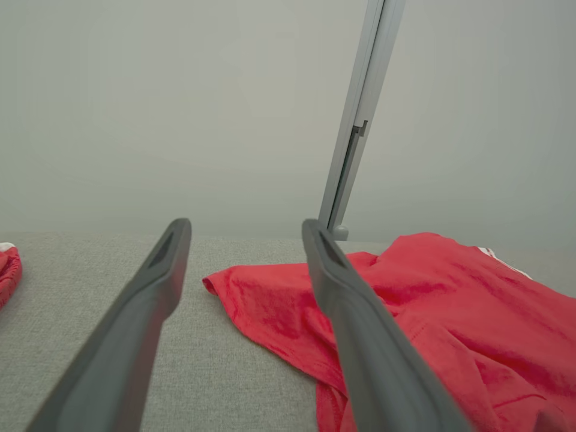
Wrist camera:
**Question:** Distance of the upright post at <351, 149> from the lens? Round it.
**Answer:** Approximately 68 cm.

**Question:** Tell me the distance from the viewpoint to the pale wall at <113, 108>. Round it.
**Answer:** Approximately 54 cm.

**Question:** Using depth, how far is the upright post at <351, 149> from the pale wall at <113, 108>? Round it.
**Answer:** Approximately 51 cm.

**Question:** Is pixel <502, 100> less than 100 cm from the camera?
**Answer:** Yes.

